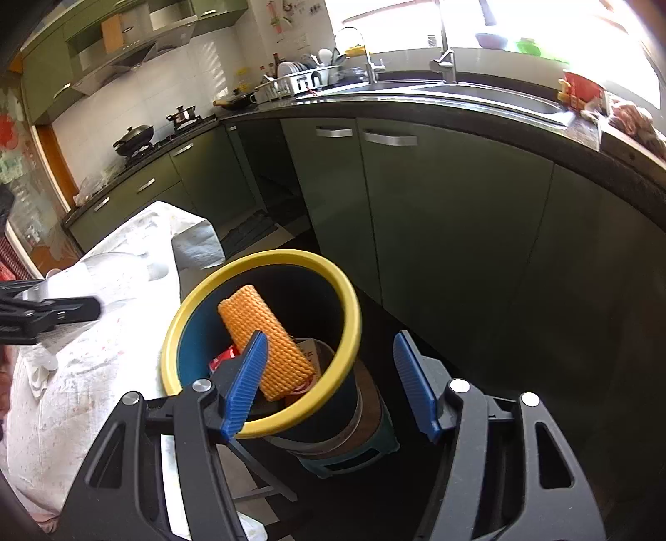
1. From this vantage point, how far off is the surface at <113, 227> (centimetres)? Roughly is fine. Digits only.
119
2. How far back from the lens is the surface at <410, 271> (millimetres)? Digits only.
646
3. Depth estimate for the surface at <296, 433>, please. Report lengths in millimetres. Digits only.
319
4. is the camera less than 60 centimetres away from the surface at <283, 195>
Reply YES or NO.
NO
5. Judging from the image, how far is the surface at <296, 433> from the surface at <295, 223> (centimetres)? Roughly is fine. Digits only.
104
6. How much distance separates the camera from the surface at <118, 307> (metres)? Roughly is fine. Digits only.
0.26
